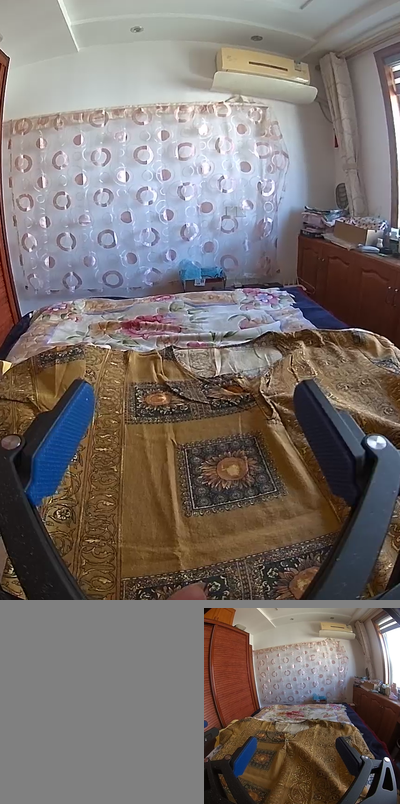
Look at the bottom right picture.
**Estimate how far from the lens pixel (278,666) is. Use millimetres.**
It's roughly 2022 millimetres from the lens.

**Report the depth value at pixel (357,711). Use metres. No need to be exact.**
1.80 metres.

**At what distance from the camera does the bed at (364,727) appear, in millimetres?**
Roughly 773 millimetres from the viewpoint.

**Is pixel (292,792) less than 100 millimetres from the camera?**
no

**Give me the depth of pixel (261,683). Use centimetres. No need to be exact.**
Depth: 219 centimetres.

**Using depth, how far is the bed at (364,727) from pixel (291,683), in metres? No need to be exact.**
Around 1.75 metres, point to point.

